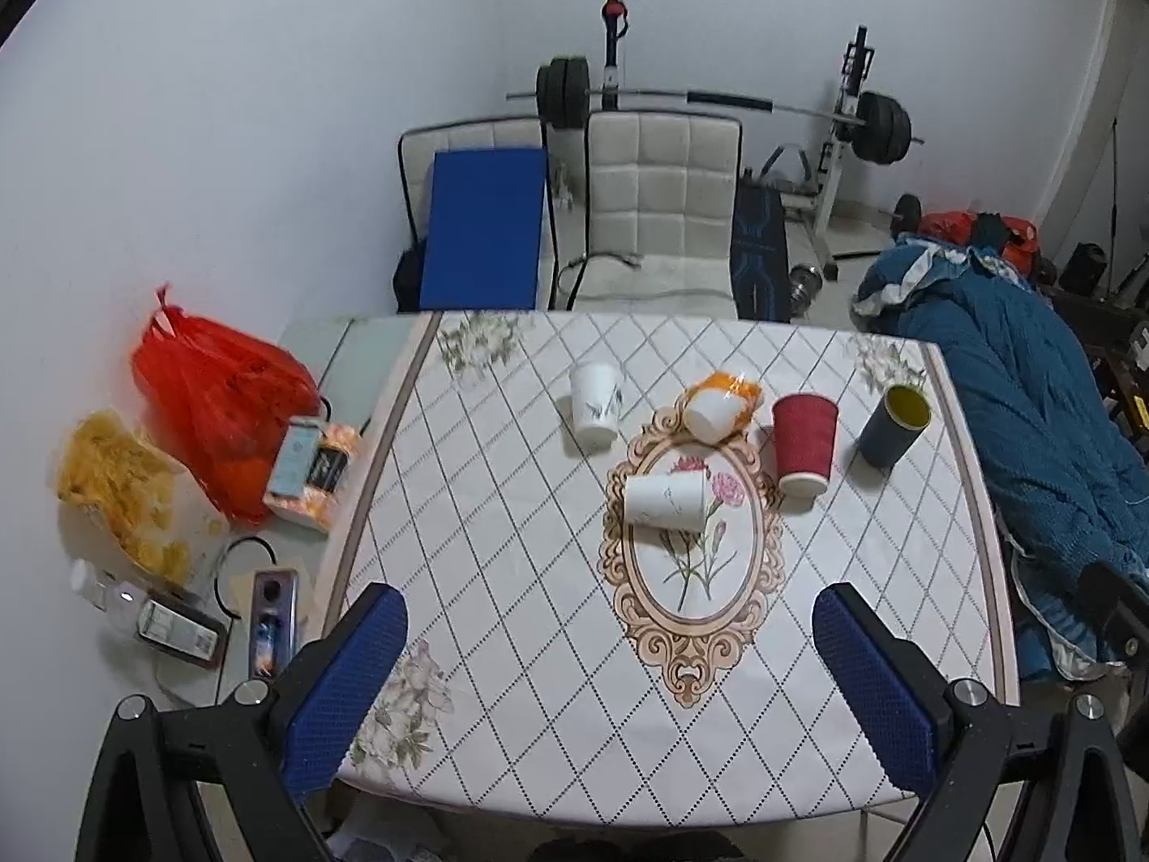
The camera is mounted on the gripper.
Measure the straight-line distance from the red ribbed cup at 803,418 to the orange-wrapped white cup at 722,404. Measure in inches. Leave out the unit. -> 3.9
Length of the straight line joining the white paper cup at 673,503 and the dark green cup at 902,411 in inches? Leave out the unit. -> 12.6
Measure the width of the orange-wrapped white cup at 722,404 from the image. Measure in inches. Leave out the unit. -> 4.1
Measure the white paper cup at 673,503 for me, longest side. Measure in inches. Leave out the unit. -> 3.5
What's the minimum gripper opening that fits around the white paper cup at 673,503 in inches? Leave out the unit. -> 2.2
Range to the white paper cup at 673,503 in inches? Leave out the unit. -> 20.2
